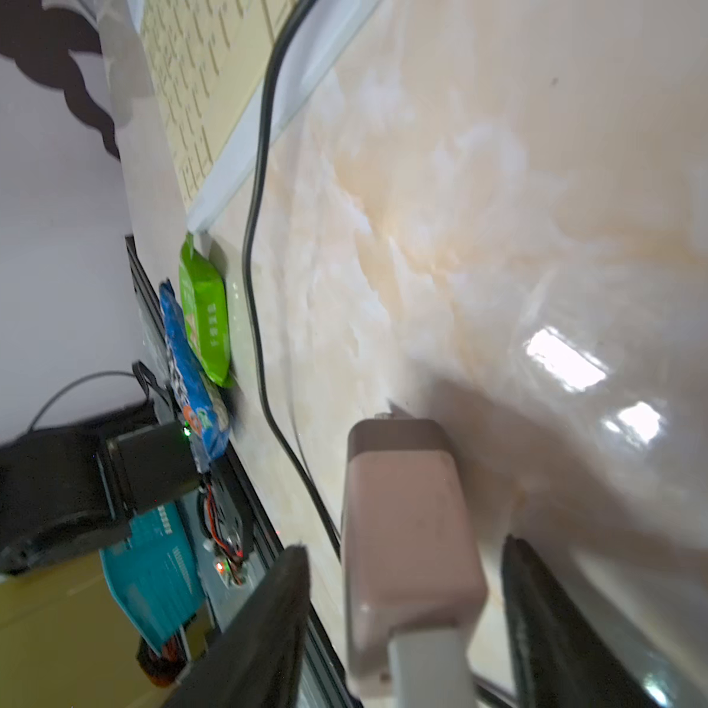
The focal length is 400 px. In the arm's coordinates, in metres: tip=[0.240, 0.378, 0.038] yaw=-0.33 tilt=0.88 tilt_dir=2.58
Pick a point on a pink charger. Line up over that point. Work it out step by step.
Pink charger: pixel (410, 551)
Spot straight below the gripper: (474, 517)
Error right in the picture ≈ 0.011 m, after correcting for the viewing angle (in raw pixels, the point is left of the landing spot)
Error up in the picture ≈ 0.017 m, after correcting for the viewing angle (in raw pixels, the point is below the landing spot)
Picture right, in the arm's axes = (cos(yaw), sin(yaw)) = (cos(-0.33), sin(-0.33)) = (0.946, -0.324)
Picture up, in the arm's axes = (-sin(yaw), cos(yaw)) = (0.324, 0.946)
Move = error right × picture right + error up × picture up = 0.011 × (0.946, -0.324) + 0.017 × (0.324, 0.946) = (0.016, 0.013) m
Target = tip + move = (0.240, 0.378) + (0.016, 0.013) = (0.256, 0.391) m
Distance to move = √(0.016² + 0.013²) = 0.021 m
Already lined up (within 0.02 m)? 0.021 ≥ 0.02, so no
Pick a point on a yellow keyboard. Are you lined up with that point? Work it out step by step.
Yellow keyboard: pixel (206, 40)
Spot straight below the gripper: (474, 517)
Error right in the picture ≈ -0.151 m
Error up in the picture ≈ 0.144 m
Picture right, in the arm's axes = (cos(yaw), sin(yaw)) = (cos(-0.33), sin(-0.33)) = (0.946, -0.324)
Picture up, in the arm's axes = (-sin(yaw), cos(yaw)) = (0.324, 0.946)
Move = error right × picture right + error up × picture up = -0.151 × (0.946, -0.324) + 0.144 × (0.324, 0.946) = (-0.096, 0.185) m
Target = tip + move = (0.240, 0.378) + (-0.096, 0.185) = (0.144, 0.563) m
Distance to move = √((-0.096)² + 0.185²) = 0.208 m
Lined up (within 0.02 m)? 0.208 ≥ 0.02, so no
